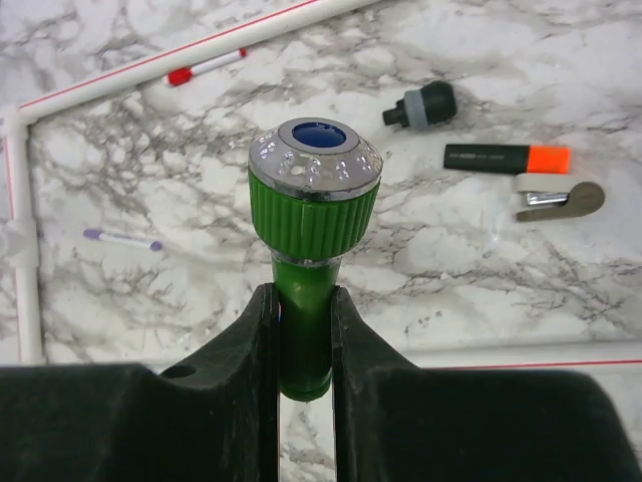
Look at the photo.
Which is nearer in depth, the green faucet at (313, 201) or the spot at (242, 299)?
The green faucet at (313, 201).
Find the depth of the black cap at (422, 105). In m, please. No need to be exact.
Approximately 0.36 metres.
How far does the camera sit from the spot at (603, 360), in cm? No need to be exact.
Approximately 33 centimetres.
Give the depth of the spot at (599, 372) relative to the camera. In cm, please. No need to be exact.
Approximately 33 centimetres.
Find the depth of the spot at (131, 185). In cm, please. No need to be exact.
Approximately 51 centimetres.
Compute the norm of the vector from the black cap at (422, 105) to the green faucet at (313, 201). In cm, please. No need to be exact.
Approximately 30 centimetres.
